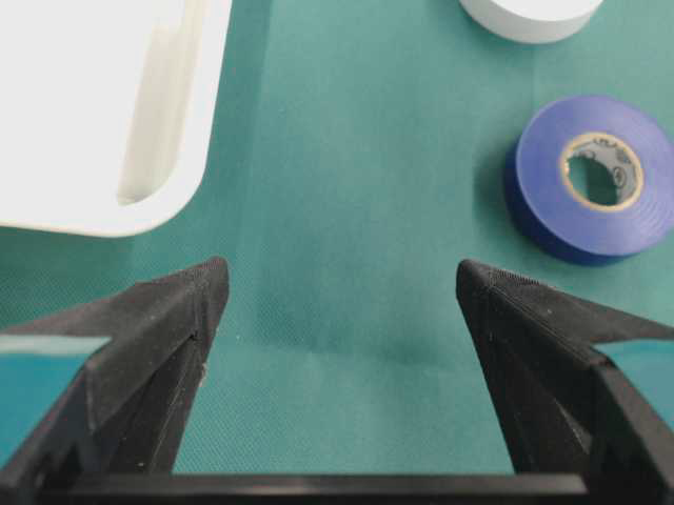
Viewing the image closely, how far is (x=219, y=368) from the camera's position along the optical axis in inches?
10.29

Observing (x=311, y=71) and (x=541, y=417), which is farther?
(x=311, y=71)

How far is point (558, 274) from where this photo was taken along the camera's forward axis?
11.25 inches

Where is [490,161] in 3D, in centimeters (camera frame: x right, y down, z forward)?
(7.4, -3.9, 30.0)

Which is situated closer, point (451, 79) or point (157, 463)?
point (157, 463)

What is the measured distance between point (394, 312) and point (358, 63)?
0.118m

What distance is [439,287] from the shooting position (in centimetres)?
28.0

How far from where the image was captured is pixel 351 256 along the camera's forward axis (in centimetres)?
28.0

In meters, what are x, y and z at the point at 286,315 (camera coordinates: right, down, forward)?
(-0.015, 0.027, 0.270)

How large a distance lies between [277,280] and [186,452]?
0.075 metres

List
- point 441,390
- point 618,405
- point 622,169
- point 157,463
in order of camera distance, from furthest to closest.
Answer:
1. point 622,169
2. point 441,390
3. point 157,463
4. point 618,405

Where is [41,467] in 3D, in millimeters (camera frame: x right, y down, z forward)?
(-37, 29, 88)

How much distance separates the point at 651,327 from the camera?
4.37 inches

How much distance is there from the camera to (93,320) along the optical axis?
0.114m

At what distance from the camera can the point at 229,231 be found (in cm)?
27.8

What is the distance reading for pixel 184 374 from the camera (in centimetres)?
13.8

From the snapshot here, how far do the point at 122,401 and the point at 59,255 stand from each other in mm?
182

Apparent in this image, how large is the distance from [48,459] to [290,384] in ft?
0.579

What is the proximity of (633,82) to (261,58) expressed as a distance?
0.581ft

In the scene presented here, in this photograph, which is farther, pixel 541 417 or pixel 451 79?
pixel 451 79

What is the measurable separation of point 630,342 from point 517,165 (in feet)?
0.615

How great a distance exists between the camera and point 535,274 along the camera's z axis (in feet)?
0.935

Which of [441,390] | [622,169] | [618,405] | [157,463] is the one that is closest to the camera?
[618,405]
